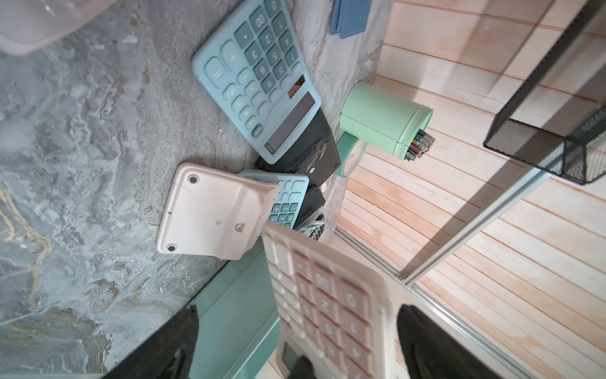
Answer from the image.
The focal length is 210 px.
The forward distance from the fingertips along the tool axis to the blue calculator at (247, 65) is 187 millimetres.
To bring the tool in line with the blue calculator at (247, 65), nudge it left.
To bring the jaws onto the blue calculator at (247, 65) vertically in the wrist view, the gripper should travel 100 millimetres up.
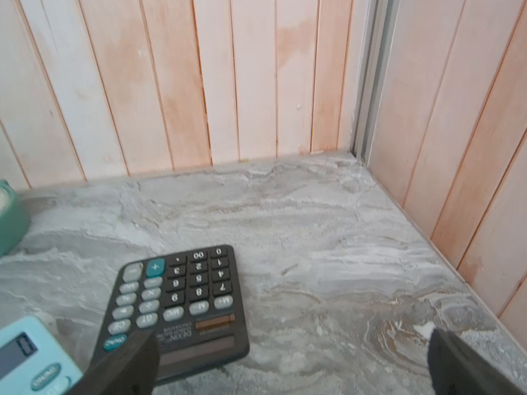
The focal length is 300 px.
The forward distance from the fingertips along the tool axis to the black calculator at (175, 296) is 142 millimetres.
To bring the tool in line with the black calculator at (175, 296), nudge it left.
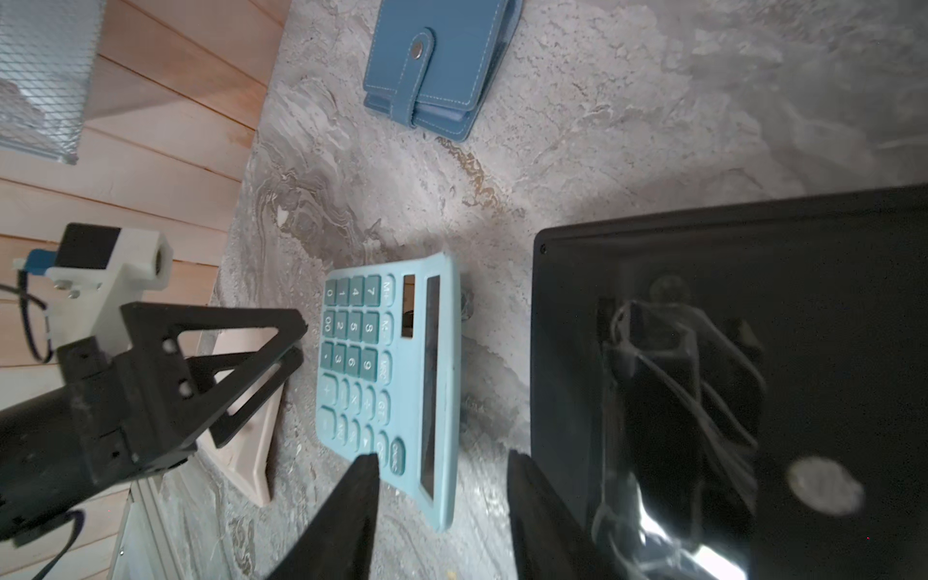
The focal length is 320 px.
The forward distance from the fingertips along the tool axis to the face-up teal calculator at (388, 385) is 78 millimetres.
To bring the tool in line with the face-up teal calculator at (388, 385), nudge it left.
